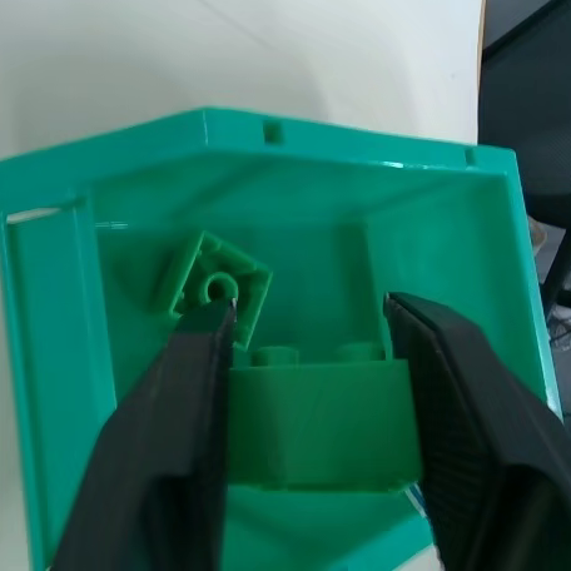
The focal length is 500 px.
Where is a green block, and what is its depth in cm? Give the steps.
Position in the image: (319, 423)
Endpoints: (320, 364), (325, 491)
Size in the image = √((325 − 320)² + (491 − 364)²) = 127 px
Real size ≈ 2.0 cm
Distance from the camera = focal length × real size ÷ size in the image = 500 × 2.0 ÷ 127 = 7.9 cm
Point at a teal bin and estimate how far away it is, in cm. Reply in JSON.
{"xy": [49, 385], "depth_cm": 11.1}
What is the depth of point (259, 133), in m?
0.112
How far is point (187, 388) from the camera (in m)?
0.067
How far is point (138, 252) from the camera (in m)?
0.172
